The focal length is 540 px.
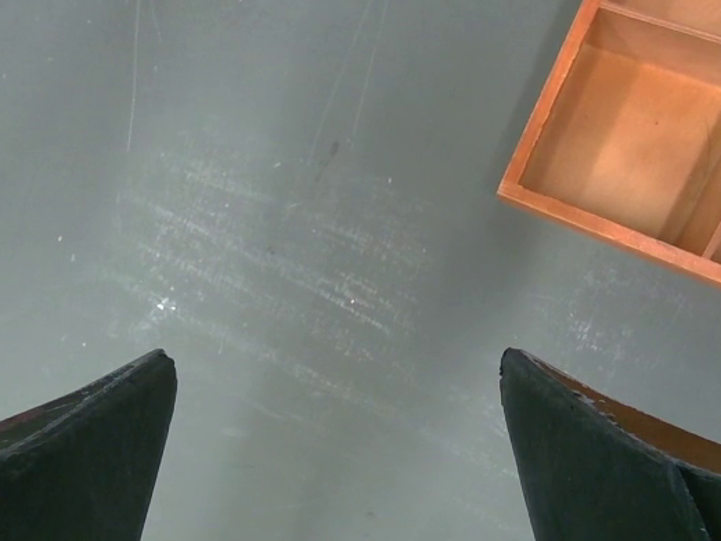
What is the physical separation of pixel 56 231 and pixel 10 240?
4.0 centimetres

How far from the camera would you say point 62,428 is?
0.09 metres

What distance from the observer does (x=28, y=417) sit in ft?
0.31

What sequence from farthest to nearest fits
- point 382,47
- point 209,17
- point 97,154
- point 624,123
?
point 97,154 > point 209,17 > point 382,47 > point 624,123

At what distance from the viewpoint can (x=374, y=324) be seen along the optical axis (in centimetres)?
30.9

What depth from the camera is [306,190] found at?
0.32 metres

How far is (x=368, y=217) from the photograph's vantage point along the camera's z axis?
308mm

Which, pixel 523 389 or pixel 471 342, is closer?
pixel 523 389

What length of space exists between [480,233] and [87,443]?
23.4 cm

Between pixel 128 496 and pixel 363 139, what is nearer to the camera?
pixel 128 496

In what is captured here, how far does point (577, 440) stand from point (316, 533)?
10.40 inches

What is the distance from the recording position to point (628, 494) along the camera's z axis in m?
0.08

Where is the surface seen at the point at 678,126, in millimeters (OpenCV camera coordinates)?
(154, -70, 265)

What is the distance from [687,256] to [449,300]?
115mm

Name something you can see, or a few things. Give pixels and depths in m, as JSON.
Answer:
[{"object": "wooden tray", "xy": [685, 133], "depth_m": 0.264}]

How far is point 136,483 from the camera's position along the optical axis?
0.12 m

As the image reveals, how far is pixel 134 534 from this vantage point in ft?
0.39

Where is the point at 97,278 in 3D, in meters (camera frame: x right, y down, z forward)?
(-0.174, 0.006, 0.354)
